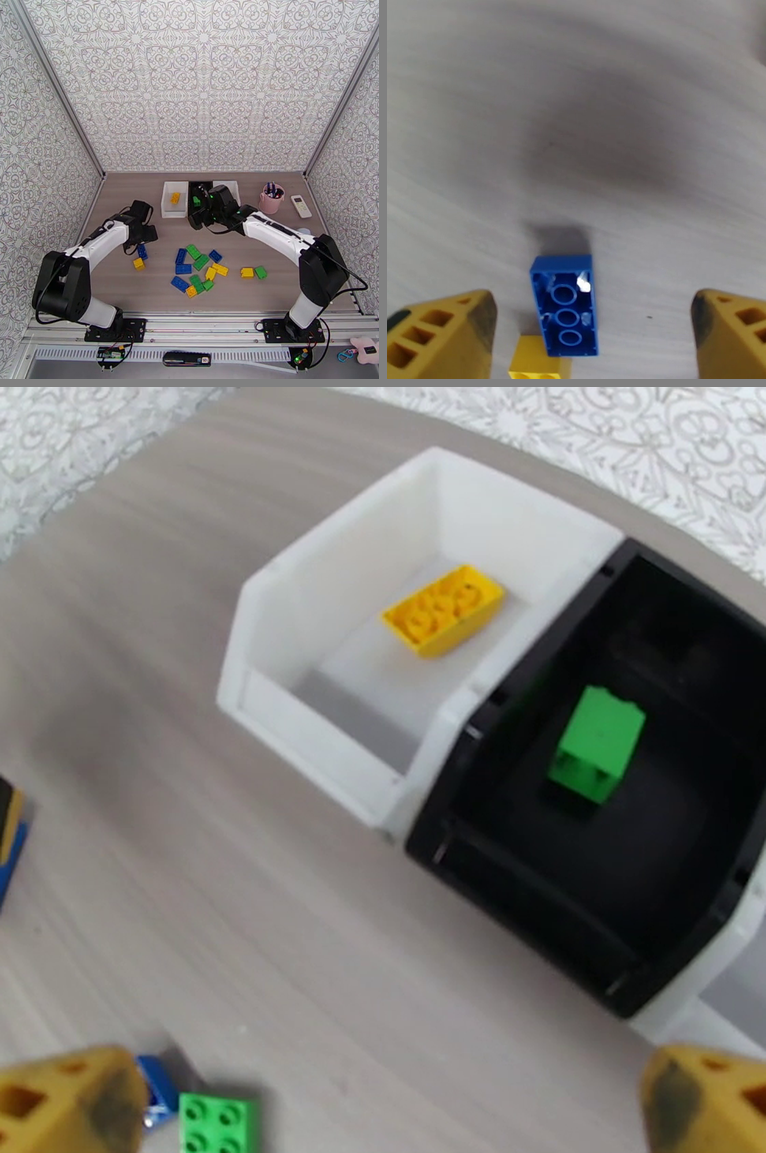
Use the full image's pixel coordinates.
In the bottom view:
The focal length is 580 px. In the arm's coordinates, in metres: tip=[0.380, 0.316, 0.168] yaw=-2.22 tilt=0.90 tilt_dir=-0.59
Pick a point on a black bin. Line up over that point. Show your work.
Black bin: pixel (500, 865)
Spot straight below the gripper: (432, 1063)
Error right in the picture ≈ 0.028 m
Error up in the picture ≈ 0.077 m
Picture right, in the arm's axes = (cos(yaw), sin(yaw)) = (cos(-2.22), sin(-2.22)) = (-0.605, -0.797)
Picture up, in the arm's axes = (-sin(yaw), cos(yaw)) = (0.797, -0.605)
Move = error right × picture right + error up × picture up = 0.028 × (-0.605, -0.797) + 0.077 × (0.797, -0.605) = (0.044, -0.069) m
Target = tip + move = (0.380, 0.316) + (0.044, -0.069) = (0.424, 0.247) m
Length of the move = √(0.044² + (-0.069)²) = 0.082 m
Lined up before the move (within 0.02 m)? 0.082 ≥ 0.02, so no
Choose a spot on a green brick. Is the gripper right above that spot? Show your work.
Green brick: pixel (597, 743)
Spot straight below the gripper: (432, 1063)
Error right in the picture ≈ 0.078 m
Error up in the picture ≈ 0.134 m
Picture right, in the arm's axes = (cos(yaw), sin(yaw)) = (cos(-2.22), sin(-2.22)) = (-0.605, -0.797)
Picture up, in the arm's axes = (-sin(yaw), cos(yaw)) = (0.797, -0.605)
Move = error right × picture right + error up × picture up = 0.078 × (-0.605, -0.797) + 0.134 × (0.797, -0.605) = (0.060, -0.143) m
Target = tip + move = (0.380, 0.316) + (0.060, -0.143) = (0.440, 0.173) m
Length of the move = √(0.060² + (-0.143)²) = 0.155 m
Lined up (within 0.02 m)? 0.155 ≥ 0.02, so no
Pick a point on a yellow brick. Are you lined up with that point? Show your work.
Yellow brick: pixel (446, 609)
Spot straight below the gripper: (432, 1063)
Error right in the picture ≈ 0.013 m
Error up in the picture ≈ 0.229 m
Picture right, in the arm's axes = (cos(yaw), sin(yaw)) = (cos(-2.22), sin(-2.22)) = (-0.605, -0.797)
Picture up, in the arm's axes = (-sin(yaw), cos(yaw)) = (0.797, -0.605)
Move = error right × picture right + error up × picture up = 0.013 × (-0.605, -0.797) + 0.229 × (0.797, -0.605) = (0.175, -0.149) m
Target = tip + move = (0.380, 0.316) + (0.175, -0.149) = (0.555, 0.167) m
Length of the move = √(0.175² + (-0.149)²) = 0.230 m
Lined up (within 0.02 m)? 0.230 ≥ 0.02, so no
